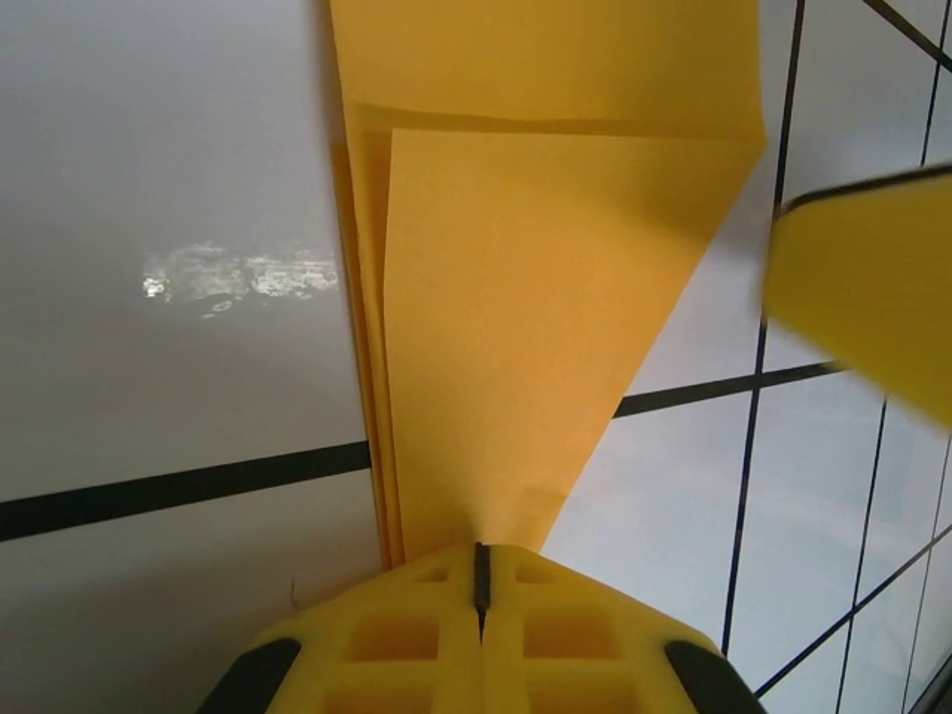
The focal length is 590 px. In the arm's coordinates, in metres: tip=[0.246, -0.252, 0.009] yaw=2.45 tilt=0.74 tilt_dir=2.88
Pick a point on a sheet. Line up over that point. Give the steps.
Sheet: pixel (552, 299)
Spot straight below the gripper: (470, 567)
Gap right in the picture ≈ 0.015 m
Gap up in the picture ≈ 0.043 m
Picture right, in the arm's axes = (cos(yaw), sin(yaw)) = (cos(2.45), sin(2.45)) = (-0.770, 0.638)
Picture up, in the arm's axes = (-sin(yaw), cos(yaw)) = (-0.638, -0.770)
Move = gap right × picture right + gap up × picture up = 0.015 × (-0.770, 0.638) + 0.043 × (-0.638, -0.770) = (-0.039, -0.024) m
Target = tip + move = (0.246, -0.252) + (-0.039, -0.024) = (0.207, -0.276) m
Distance to move = √((-0.039)² + (-0.024)²) = 0.046 m
Lined up before moving (within 0.02 m)? 0.046 ≥ 0.02, so no
